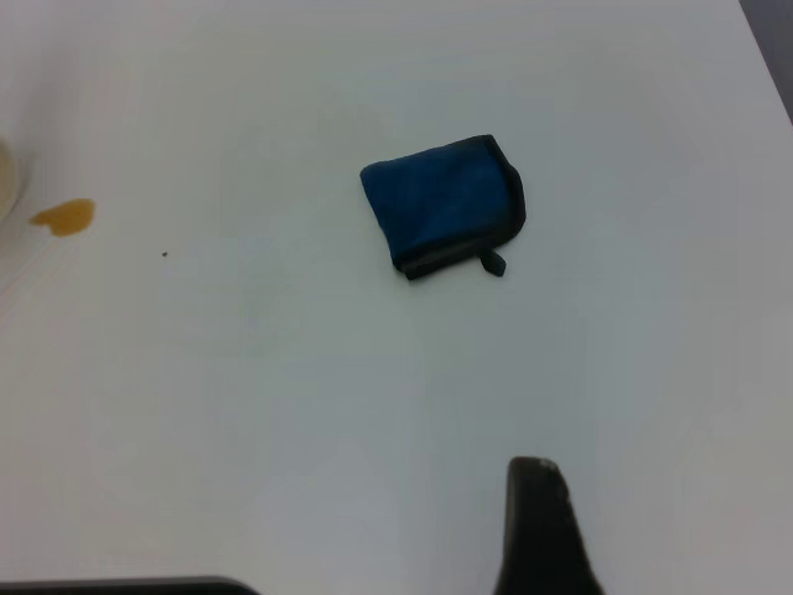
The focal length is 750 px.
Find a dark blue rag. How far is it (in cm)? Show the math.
Pixel: (447, 203)
Endpoints: (384, 233), (523, 197)
Size in pixels = √((523 - 384)² + (233 - 197)²) = 144 px
Physical size ≈ 11.2 cm
Depth = focal length · physical size / size in pixels = 750 · 11.2 / 144 = 58.3 cm
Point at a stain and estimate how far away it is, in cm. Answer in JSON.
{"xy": [70, 217], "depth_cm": 60.5}
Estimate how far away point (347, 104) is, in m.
0.657
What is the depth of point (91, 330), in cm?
54.9
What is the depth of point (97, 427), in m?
0.509
